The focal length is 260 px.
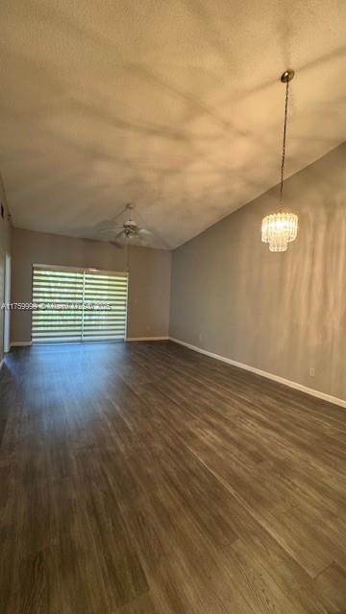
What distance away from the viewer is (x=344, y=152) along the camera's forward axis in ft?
11.9

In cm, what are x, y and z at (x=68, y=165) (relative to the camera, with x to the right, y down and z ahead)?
(-154, -210, 383)

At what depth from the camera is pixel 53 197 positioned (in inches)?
186

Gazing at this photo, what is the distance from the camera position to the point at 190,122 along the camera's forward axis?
318cm

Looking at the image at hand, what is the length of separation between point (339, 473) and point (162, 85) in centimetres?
395

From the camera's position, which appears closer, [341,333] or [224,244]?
[341,333]

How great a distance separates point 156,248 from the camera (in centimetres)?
775

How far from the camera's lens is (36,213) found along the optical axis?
534 cm

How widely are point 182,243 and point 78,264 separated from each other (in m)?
2.88

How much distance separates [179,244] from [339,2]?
5.58m

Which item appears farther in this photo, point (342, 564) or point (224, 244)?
point (224, 244)

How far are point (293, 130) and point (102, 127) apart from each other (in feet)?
8.13

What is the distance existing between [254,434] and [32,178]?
4.76 m

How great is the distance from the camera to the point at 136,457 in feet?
7.29

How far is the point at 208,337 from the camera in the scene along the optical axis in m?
6.27

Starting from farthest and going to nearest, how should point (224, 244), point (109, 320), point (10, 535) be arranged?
point (109, 320), point (224, 244), point (10, 535)

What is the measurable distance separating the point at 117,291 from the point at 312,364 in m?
5.24

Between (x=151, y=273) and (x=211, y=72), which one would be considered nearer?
(x=211, y=72)

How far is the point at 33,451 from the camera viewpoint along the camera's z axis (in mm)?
2230

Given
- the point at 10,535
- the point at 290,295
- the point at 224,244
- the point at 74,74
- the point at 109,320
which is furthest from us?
the point at 109,320

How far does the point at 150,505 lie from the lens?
67.4 inches

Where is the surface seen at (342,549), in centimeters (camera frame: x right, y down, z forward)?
(96, 137, 146)

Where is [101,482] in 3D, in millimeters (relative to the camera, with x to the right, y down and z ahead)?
(-527, 1291, 1907)
